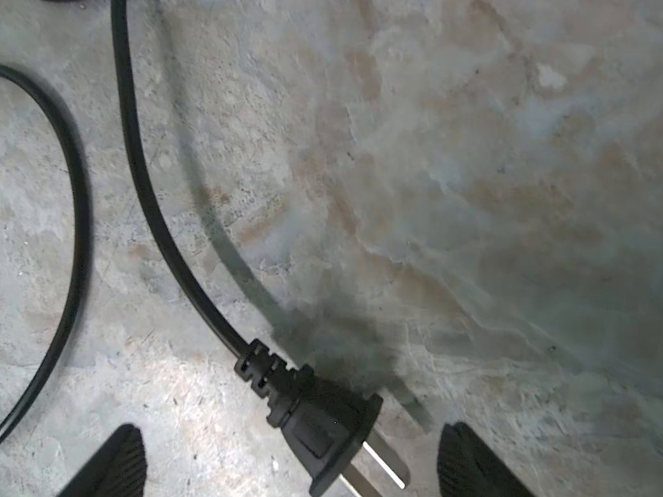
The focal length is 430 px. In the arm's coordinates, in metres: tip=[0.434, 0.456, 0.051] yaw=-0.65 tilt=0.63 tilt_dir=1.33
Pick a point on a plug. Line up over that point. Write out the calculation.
Plug: pixel (324, 418)
Spot straight below the gripper: (305, 416)
Offset right in the image: about 0.006 m
Offset up in the image: about 0.001 m
Image right, in the arm's axes = (cos(yaw), sin(yaw)) = (cos(-0.65), sin(-0.65)) = (0.796, -0.605)
Image up, in the arm's axes = (-sin(yaw), cos(yaw)) = (0.605, 0.796)
Move = offset right * image right + offset up * image up = 0.006 * (0.796, -0.605) + 0.001 * (0.605, 0.796) = (0.005, -0.003) m
Goal = tip + move = (0.434, 0.456) + (0.005, -0.003) = (0.439, 0.453) m
Length of the move = sqrt(0.005^2 + (-0.003)^2) = 0.006 m
Lined up already (within 0.02 m)? 0.006 < 0.02, so yes
